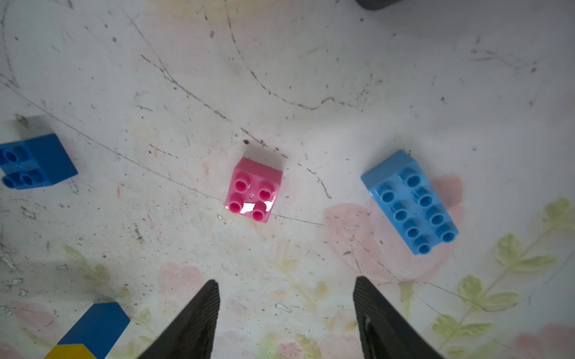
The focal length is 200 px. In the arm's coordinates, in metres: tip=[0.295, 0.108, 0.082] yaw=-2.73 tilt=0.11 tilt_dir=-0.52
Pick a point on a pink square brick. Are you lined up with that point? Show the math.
Pink square brick: pixel (253, 190)
Where the gripper would land: (292, 209)
Offset right in the picture ~ -0.025 m
Offset up in the picture ~ 0.024 m
Picture right, in the arm's axes = (cos(yaw), sin(yaw)) = (cos(-2.73), sin(-2.73)) = (-0.916, -0.400)
Picture up, in the arm's axes = (-sin(yaw), cos(yaw)) = (0.400, -0.916)
Move = offset right * picture right + offset up * picture up = -0.025 * (-0.916, -0.400) + 0.024 * (0.400, -0.916) = (0.033, -0.012) m
New position = tip + move = (0.295, 0.108) + (0.033, -0.012) = (0.328, 0.096) m
Distance to move = sqrt(0.033**2 + (-0.012)**2) = 0.035 m
Lined up (within 0.02 m)? 0.035 >= 0.02, so no
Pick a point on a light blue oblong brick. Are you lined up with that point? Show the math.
Light blue oblong brick: pixel (410, 202)
Where the gripper would land: (292, 209)
Offset right in the picture ~ 0.076 m
Offset up in the picture ~ 0.020 m
Picture right, in the arm's axes = (cos(yaw), sin(yaw)) = (cos(-2.73), sin(-2.73)) = (-0.916, -0.400)
Picture up, in the arm's axes = (-sin(yaw), cos(yaw)) = (0.400, -0.916)
Move = offset right * picture right + offset up * picture up = 0.076 * (-0.916, -0.400) + 0.020 * (0.400, -0.916) = (-0.062, -0.049) m
New position = tip + move = (0.295, 0.108) + (-0.062, -0.049) = (0.233, 0.059) m
Distance to move = sqrt((-0.062)**2 + (-0.049)**2) = 0.079 m
Lined up (within 0.02 m)? 0.079 >= 0.02, so no
